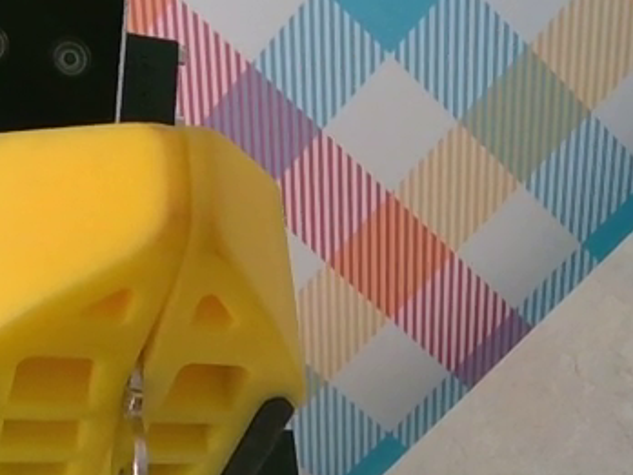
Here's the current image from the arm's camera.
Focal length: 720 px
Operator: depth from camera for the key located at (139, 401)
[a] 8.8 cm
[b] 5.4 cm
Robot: a
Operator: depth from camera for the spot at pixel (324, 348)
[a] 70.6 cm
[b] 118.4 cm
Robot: a
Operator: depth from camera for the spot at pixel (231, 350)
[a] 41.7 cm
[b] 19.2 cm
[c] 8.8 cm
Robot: c
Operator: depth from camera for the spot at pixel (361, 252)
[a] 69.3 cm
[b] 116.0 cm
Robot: a
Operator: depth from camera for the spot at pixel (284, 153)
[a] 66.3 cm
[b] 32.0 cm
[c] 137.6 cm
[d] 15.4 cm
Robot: a
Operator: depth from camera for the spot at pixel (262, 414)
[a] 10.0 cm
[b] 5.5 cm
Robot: a
